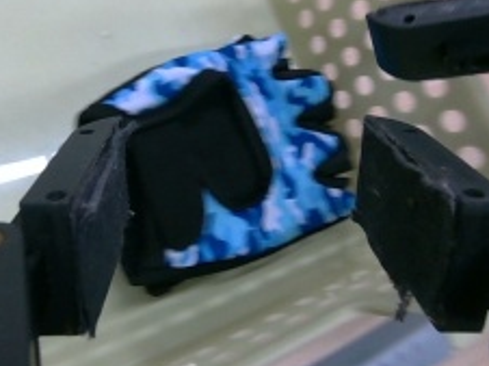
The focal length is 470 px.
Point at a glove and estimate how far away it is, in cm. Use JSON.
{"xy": [236, 154], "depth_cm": 18.9}
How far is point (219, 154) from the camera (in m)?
0.184
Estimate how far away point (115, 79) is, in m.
0.209
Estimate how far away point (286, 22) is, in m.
0.248
